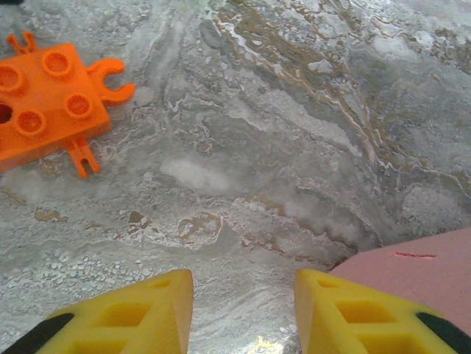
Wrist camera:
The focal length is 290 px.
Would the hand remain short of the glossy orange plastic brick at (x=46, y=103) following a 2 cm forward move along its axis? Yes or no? Yes
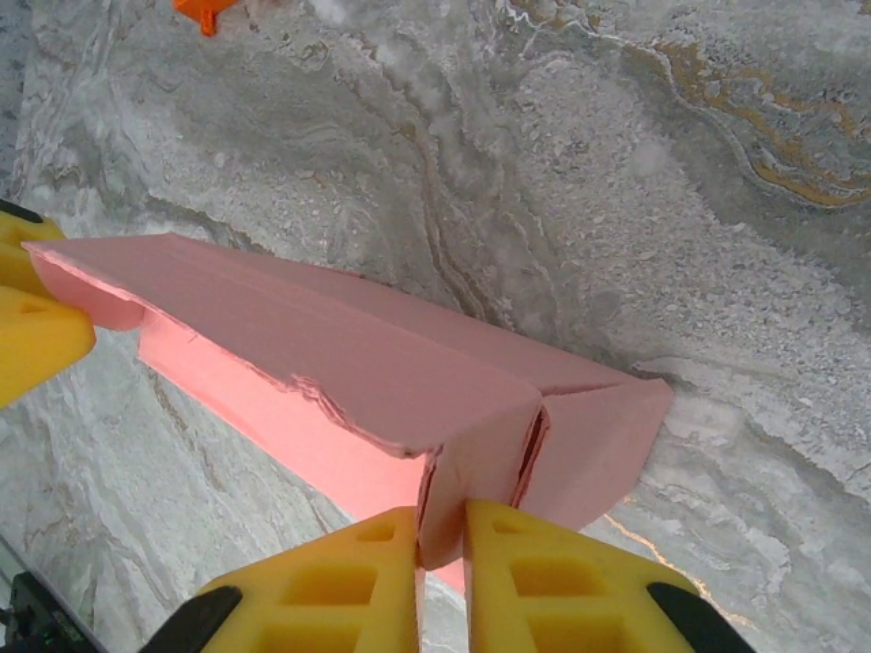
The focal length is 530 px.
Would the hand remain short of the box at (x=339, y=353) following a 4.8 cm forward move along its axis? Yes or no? No
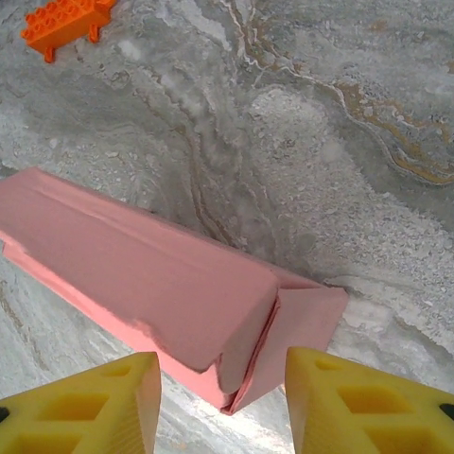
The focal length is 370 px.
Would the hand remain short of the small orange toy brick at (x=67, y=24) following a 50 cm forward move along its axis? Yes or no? No
